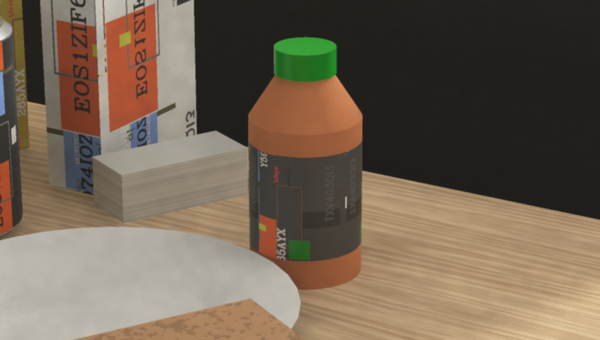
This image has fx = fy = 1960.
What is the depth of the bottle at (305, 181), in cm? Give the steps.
Physical size ≈ 12.1 cm
Opposite edges: (305, 37), (305, 289)
Size in pixels = 289 − 37 = 252 px
Depth = focal length × physical size / size in pixels = 1960 × 12.1 / 252 = 94.1 cm
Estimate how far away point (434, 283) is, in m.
0.959
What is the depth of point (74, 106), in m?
1.058
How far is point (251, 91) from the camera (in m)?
1.393
